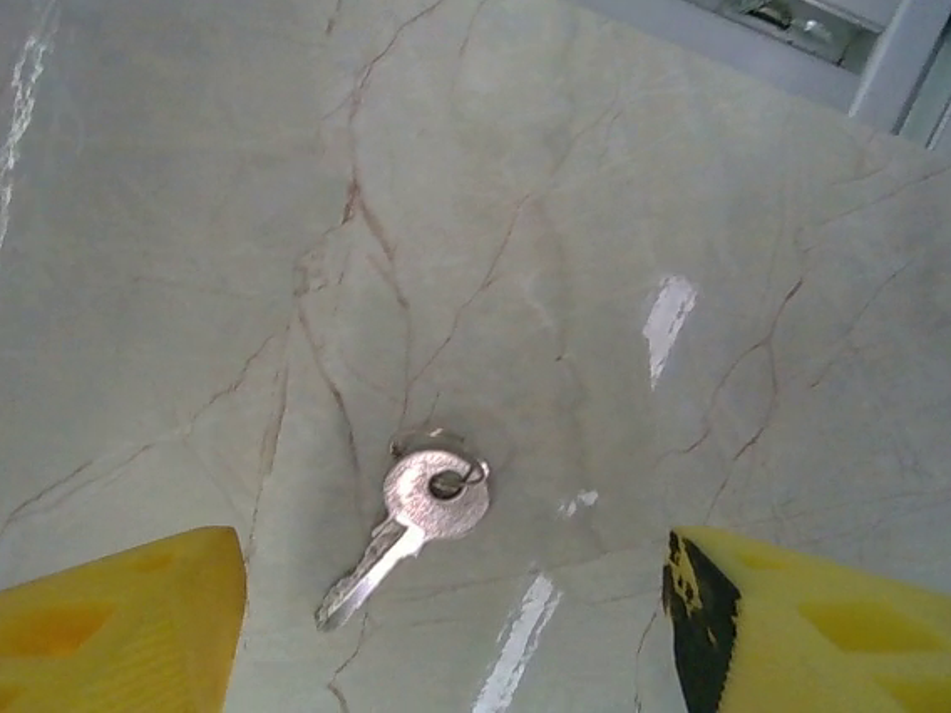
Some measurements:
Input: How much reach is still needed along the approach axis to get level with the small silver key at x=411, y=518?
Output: 2.3 cm
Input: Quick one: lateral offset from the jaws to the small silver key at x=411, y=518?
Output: Left by 0.7 cm
